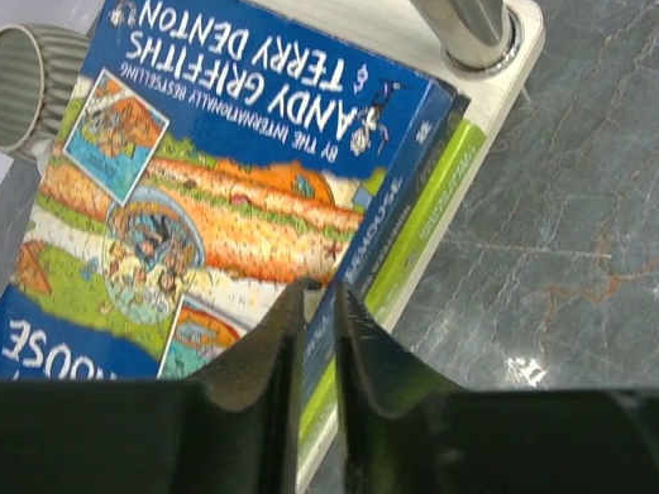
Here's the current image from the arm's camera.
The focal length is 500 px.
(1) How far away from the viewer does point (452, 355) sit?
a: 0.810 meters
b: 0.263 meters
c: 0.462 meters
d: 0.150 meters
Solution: b
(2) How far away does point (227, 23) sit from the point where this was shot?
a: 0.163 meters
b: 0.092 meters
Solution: a
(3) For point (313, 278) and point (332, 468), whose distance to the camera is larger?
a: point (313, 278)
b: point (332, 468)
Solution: b
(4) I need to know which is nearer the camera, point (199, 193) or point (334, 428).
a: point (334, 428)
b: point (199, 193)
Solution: b
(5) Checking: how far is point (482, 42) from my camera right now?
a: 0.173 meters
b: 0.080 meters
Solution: a
